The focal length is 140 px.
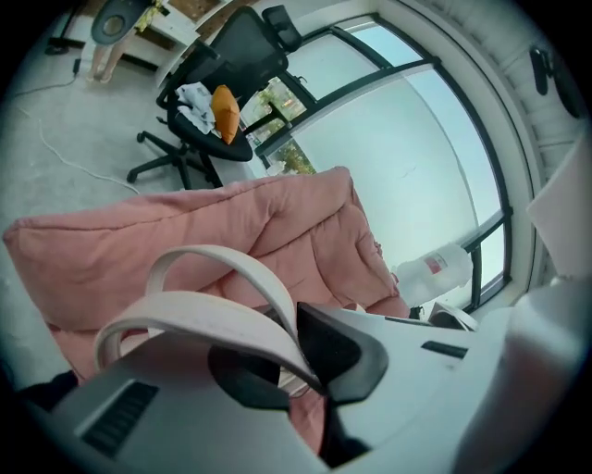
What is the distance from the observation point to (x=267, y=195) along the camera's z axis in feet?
0.991

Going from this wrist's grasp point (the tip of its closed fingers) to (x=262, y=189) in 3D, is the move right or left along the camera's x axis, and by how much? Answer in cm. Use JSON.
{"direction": "left", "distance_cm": 7.8}

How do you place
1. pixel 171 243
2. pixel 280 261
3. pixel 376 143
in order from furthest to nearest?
pixel 376 143 > pixel 280 261 > pixel 171 243

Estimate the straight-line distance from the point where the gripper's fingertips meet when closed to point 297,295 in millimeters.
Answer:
358

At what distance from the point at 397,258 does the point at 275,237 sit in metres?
1.402

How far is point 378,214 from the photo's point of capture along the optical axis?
1.187 m

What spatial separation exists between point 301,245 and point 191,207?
0.327m

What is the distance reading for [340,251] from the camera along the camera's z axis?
0.451 meters

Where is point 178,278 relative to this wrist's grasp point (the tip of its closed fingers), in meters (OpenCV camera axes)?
(-0.203, 0.020, 0.081)

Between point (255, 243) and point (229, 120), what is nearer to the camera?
point (255, 243)

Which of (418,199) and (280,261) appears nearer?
(280,261)

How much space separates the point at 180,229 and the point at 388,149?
1522mm

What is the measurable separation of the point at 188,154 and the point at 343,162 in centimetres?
127.8

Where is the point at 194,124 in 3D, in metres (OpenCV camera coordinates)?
(-0.423, -0.471, 0.429)

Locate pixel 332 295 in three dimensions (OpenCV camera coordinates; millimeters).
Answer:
(137, 218, 466)

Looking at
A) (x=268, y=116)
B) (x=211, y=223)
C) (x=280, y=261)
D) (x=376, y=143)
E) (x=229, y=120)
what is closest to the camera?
(x=211, y=223)

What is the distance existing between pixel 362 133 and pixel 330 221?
1.158 m

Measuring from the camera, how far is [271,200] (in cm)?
30.9

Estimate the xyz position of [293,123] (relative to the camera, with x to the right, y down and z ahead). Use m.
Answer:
(-0.002, -1.013, 1.080)

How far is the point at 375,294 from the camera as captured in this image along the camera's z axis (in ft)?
1.490

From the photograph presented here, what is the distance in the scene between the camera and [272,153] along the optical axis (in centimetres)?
131.7

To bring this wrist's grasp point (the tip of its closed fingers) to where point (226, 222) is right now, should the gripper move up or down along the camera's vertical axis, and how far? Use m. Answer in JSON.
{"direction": "up", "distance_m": 0.076}

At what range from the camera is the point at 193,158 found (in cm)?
85.6

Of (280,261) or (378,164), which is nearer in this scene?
(280,261)

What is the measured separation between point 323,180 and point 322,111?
1.155 metres

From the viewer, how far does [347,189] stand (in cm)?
46.7

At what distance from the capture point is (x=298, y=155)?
1282 mm
